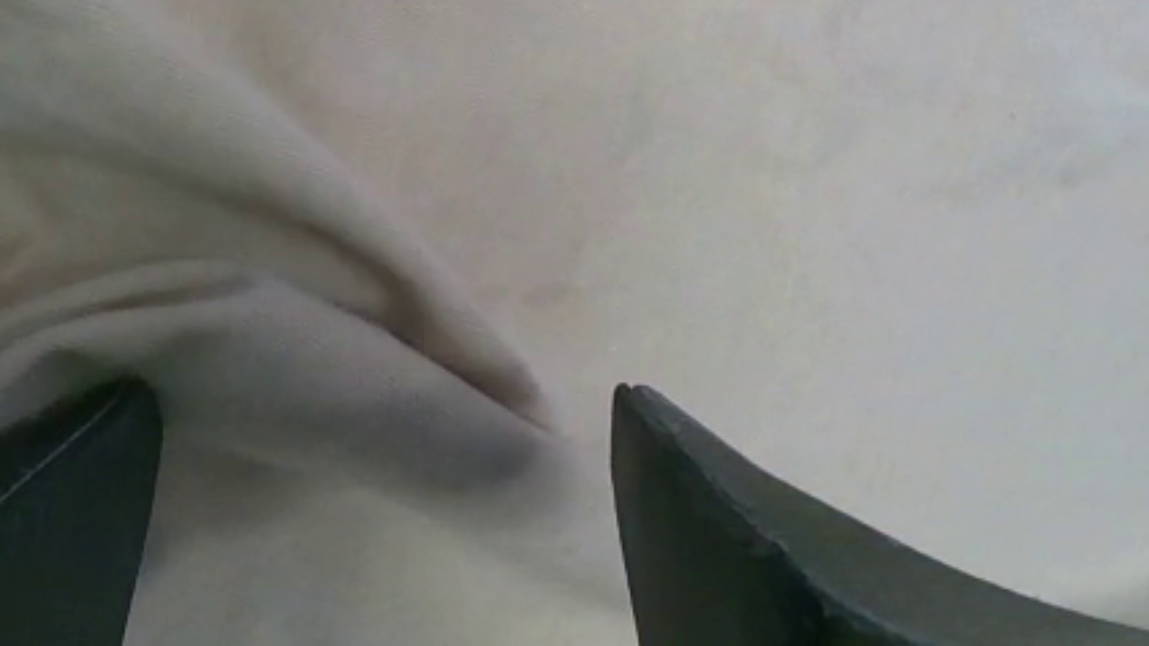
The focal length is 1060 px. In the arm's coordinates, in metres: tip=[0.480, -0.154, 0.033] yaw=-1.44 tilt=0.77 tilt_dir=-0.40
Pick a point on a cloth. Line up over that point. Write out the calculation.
Cloth: pixel (381, 9)
Going straight down, the gripper lands at: (356, 384)
Error right in the image ≈ 0.008 m
Error up in the image ≈ 0.054 m
Image right, in the arm's axes = (cos(yaw), sin(yaw)) = (cos(-1.44), sin(-1.44)) = (0.130, -0.991)
Image up, in the arm's axes = (-sin(yaw), cos(yaw)) = (0.991, 0.130)
Move = error right · image right + error up · image up = 0.008 · (0.130, -0.991) + 0.054 · (0.991, 0.130) = (0.055, -0.001) m
Goal = tip + move = (0.480, -0.154) + (0.055, -0.001) = (0.535, -0.155) m
Distance to move = √(0.055² + (-0.001)²) = 0.055 m
Lined up before the move (within 0.02 m)? 0.055 ≥ 0.02, so no
